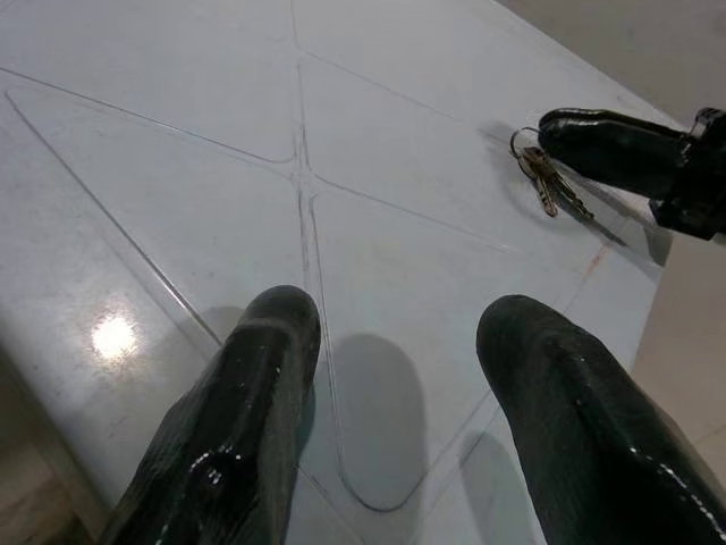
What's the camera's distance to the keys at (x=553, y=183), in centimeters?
About 25.8 centimeters
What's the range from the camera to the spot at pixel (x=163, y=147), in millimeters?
About 154 millimeters
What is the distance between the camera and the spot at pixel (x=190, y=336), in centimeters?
About 11.0 centimeters
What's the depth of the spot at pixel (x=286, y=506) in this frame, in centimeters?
About 8.1 centimeters
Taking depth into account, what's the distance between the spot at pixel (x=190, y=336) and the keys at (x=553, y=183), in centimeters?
About 21.9 centimeters
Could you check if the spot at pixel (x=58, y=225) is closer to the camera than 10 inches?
Yes
